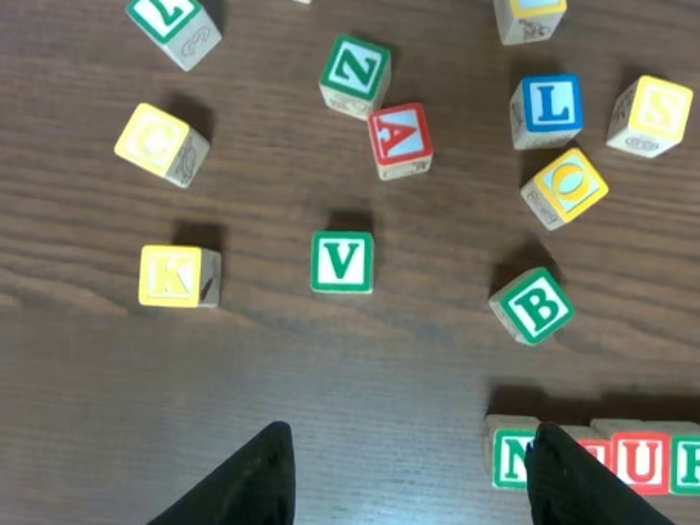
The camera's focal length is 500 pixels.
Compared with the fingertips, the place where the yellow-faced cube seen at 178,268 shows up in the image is higher.
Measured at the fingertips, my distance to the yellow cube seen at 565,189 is 19.7 centimetres.
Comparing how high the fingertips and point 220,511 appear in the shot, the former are higher.
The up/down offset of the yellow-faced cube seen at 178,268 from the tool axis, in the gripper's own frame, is 3.4 centimetres down.
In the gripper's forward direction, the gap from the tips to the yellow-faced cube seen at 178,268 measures 15.4 centimetres.
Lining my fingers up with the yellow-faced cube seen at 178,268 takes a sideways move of 11.5 centimetres left.
